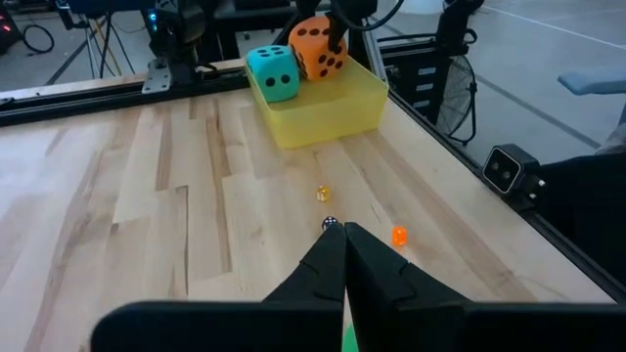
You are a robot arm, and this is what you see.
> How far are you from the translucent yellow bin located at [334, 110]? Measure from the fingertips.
367mm
